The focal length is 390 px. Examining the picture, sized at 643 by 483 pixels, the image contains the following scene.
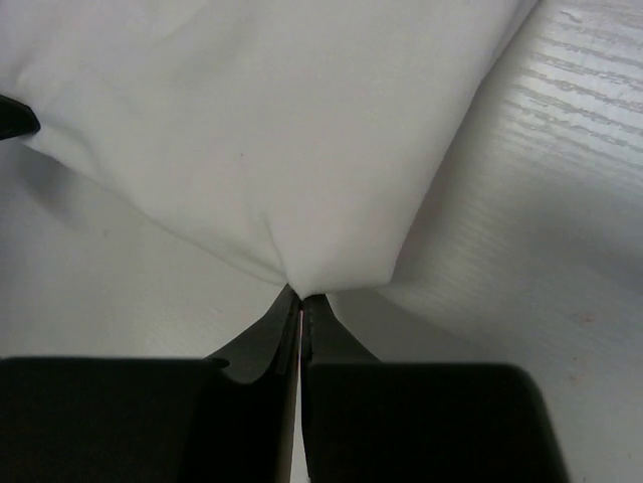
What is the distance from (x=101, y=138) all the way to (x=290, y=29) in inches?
4.98

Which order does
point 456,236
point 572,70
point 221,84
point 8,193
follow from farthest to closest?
1. point 8,193
2. point 221,84
3. point 456,236
4. point 572,70

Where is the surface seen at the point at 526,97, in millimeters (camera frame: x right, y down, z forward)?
(66, -48, 125)

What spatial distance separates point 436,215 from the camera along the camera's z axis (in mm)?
145

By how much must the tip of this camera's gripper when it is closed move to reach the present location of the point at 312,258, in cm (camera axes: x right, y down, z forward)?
(0.3, -1.3, -0.4)

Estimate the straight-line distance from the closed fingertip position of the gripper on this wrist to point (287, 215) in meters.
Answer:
0.03

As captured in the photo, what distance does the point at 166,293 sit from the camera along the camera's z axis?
23.2 cm

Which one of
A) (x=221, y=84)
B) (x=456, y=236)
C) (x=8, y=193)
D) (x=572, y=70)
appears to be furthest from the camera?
(x=8, y=193)

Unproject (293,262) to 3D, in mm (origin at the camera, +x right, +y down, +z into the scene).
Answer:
(-10, 5, 148)

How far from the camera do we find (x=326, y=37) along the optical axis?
0.15 m

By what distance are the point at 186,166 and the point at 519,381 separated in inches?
7.23

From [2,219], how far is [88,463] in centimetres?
39.7

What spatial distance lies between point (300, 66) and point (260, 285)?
0.10 meters

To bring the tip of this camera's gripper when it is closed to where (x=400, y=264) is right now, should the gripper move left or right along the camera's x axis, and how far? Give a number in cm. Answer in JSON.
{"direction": "right", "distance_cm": 3.7}

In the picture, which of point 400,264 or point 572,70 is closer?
point 572,70

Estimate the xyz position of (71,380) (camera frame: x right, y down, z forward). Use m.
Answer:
(-0.021, 0.011, 0.033)

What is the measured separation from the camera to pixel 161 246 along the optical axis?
227mm

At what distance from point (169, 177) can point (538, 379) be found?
18.1 cm

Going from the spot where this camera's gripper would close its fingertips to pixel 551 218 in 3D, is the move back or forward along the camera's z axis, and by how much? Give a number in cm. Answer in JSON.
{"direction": "back", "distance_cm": 2.3}

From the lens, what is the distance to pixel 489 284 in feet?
0.46

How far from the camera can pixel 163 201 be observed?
0.643ft

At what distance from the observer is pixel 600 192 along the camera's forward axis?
11.9 cm

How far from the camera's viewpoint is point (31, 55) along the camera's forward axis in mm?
233

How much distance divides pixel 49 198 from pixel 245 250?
0.20 m

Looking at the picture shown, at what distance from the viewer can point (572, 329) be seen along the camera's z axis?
0.421 ft

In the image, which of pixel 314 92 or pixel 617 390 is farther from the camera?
pixel 314 92

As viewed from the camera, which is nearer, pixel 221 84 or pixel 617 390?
pixel 617 390
